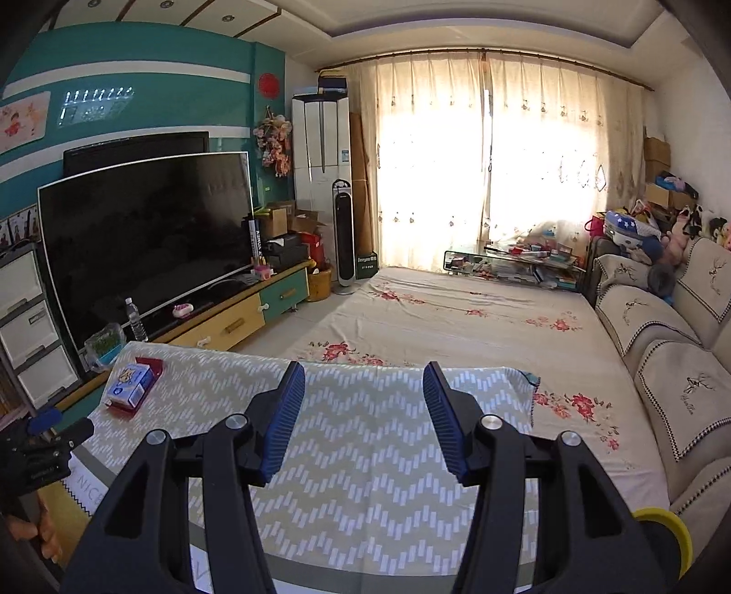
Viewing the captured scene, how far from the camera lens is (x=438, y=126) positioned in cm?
212.6

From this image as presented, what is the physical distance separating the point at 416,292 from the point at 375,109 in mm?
1824

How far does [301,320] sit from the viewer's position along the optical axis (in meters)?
1.982

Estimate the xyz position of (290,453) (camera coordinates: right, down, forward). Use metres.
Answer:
(-0.075, 0.158, 0.250)

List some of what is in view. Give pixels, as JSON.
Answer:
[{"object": "yellow-rimmed round bin", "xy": [667, 526]}]

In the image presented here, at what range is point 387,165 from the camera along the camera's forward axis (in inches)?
97.21

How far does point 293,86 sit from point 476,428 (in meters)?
2.985

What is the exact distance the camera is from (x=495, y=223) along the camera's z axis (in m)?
2.285

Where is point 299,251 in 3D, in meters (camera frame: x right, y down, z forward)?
(-0.478, -0.356, 2.068)

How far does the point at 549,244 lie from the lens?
6.702 ft

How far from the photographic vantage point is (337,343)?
4.523 ft

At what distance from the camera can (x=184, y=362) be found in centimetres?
34.9

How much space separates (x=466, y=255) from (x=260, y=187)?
1.847m

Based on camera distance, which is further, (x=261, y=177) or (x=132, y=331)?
(x=261, y=177)

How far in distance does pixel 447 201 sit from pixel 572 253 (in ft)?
4.094

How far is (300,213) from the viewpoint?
2188mm

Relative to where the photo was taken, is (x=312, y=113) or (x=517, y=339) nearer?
(x=517, y=339)
